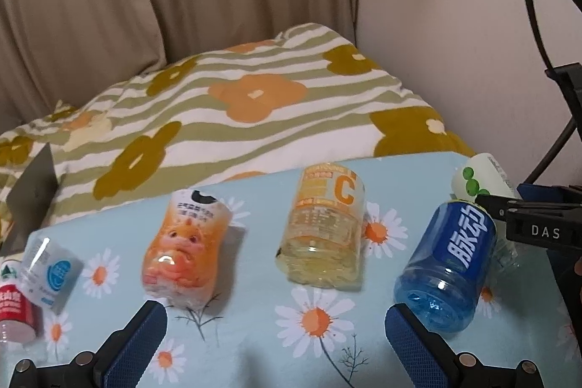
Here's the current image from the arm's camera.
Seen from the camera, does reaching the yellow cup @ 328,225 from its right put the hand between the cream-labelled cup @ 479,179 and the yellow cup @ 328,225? yes
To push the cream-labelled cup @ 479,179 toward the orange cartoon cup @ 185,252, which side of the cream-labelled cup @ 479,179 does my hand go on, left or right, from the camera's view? right
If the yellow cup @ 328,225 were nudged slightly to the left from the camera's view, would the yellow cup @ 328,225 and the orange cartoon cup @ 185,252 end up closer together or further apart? closer together
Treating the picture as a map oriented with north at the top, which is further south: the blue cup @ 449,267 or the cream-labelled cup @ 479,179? the blue cup
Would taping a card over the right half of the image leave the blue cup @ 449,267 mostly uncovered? no
